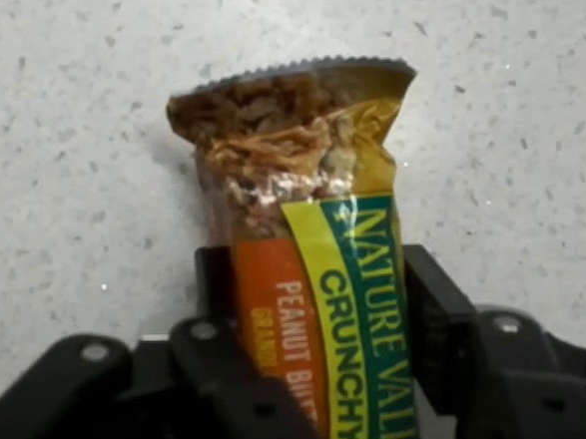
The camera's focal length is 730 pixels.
Has point 517,418 got more than 6 inches of space between it and the camera? Return JSON.
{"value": false}

How far is the orange packet @ 293,173 from where the picture was taken, in inches? Return JSON.
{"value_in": 6.4}

What is the depth value of point 518,427, in inches? Return JSON.
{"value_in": 3.9}

point 123,399 or point 341,370 nearer to camera
Return JSON.
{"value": "point 123,399"}

Could you work out the distance between the orange packet @ 293,173 and point 341,370, in inches? Return JSON.
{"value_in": 1.7}

Guess how far point 55,358 is from the lens. Report lengths in inches. Return JSON.
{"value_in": 4.4}

